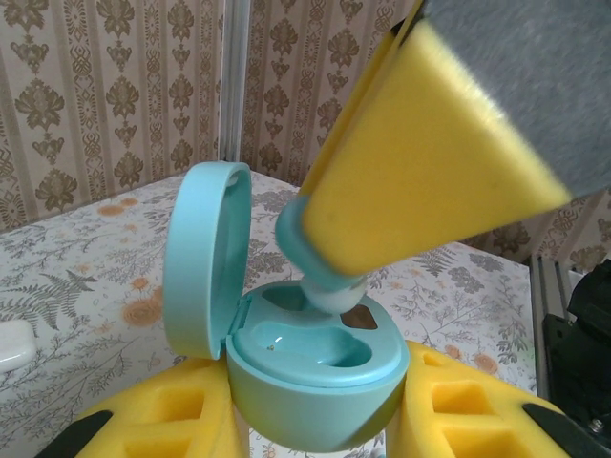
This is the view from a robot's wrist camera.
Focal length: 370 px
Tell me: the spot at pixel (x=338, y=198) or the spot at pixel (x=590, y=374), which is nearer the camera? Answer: The spot at pixel (x=338, y=198).
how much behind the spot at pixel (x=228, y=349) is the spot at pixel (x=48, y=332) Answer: 12.3 inches.
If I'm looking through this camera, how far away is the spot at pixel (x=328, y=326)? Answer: 3.3 inches.
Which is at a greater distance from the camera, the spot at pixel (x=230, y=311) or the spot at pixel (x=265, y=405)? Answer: The spot at pixel (x=230, y=311).
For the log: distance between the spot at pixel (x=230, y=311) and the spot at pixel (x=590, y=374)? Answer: 19.7 inches.
